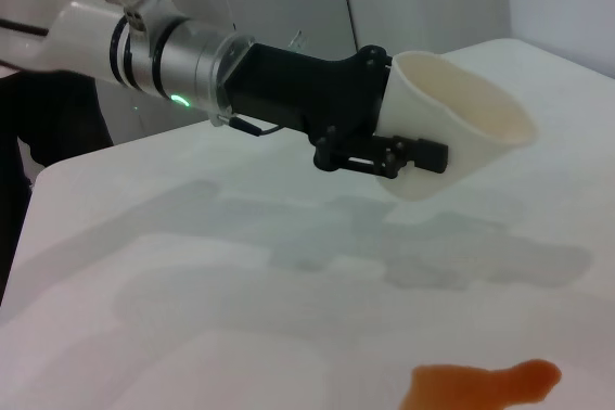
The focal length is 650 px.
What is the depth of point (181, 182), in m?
0.642
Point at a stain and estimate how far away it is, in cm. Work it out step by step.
Position in the image: (483, 386)
Endpoints: (408, 390), (557, 382)
Size in the image = √((557 - 408)² + (390 - 382)²) = 149 px
Actual size ≈ 8.1 cm
Depth = focal length · actual size / size in the image = 650 · 8.1 / 149 = 35.3 cm
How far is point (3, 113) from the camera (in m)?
1.056
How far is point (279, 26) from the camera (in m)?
1.618
